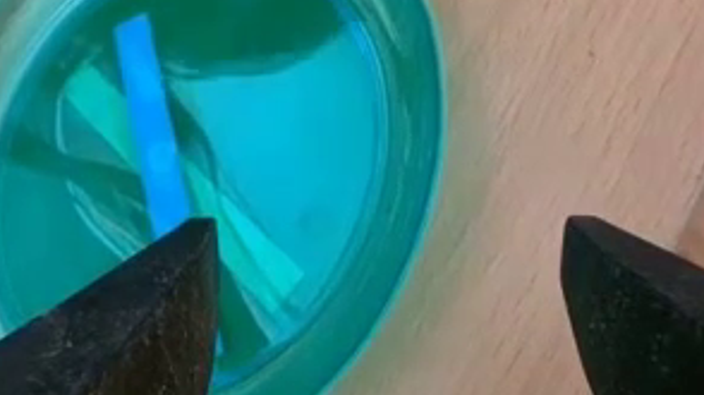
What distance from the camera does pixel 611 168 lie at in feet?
0.537

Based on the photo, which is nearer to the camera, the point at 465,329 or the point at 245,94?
the point at 465,329

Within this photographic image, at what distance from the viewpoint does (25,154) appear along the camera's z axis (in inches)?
8.38

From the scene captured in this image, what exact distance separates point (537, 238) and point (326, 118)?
0.189 feet

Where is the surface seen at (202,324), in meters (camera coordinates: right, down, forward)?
(-0.018, 0.015, 0.094)

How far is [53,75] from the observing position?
0.711 feet

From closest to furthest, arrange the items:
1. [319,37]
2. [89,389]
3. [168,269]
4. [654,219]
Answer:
[89,389], [168,269], [654,219], [319,37]

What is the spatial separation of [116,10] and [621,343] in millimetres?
173

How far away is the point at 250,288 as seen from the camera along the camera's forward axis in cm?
18.4

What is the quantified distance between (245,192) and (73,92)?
0.064m

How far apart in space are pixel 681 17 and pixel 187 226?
0.119 m

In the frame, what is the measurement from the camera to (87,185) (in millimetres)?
209

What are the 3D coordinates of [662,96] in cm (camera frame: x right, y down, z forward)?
(6.5, -2.1, 16.3)

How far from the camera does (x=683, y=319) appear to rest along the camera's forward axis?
0.259 ft

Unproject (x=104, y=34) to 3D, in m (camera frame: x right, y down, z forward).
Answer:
(-0.071, -0.047, 0.217)

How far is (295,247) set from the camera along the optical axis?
18.3 cm

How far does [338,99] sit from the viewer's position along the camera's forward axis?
189 mm

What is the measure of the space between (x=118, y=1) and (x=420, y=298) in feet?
0.395

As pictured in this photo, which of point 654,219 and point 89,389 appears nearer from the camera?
point 89,389

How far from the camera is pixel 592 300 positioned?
99 millimetres

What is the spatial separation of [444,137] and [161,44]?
3.39 inches

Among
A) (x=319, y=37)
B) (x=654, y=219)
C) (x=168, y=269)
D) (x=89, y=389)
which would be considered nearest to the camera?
(x=89, y=389)

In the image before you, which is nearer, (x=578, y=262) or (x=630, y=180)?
(x=578, y=262)
